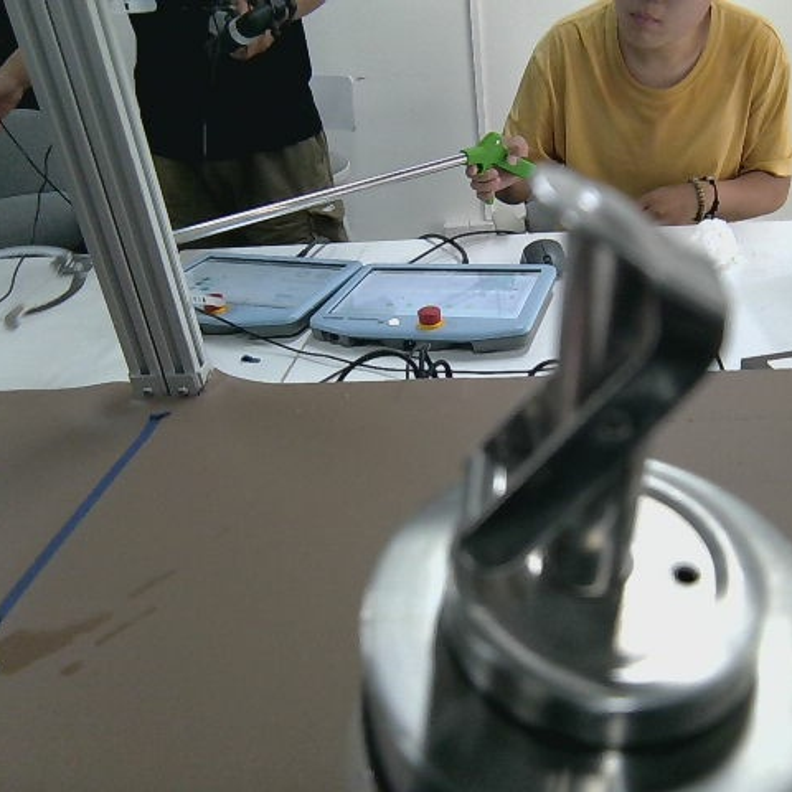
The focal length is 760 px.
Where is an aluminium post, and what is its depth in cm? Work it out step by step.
Position in the image: (111, 197)
Edge pixels: (75, 206), (156, 179)
Size in pixels = √((156 - 75)² + (206 - 179)²) = 85 px
Physical size ≈ 6.7 cm
Distance = focal length × physical size / size in pixels = 760 × 6.7 / 85 = 59.9 cm
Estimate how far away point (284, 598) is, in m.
0.463
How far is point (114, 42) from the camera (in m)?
0.548
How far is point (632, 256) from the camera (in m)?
0.125
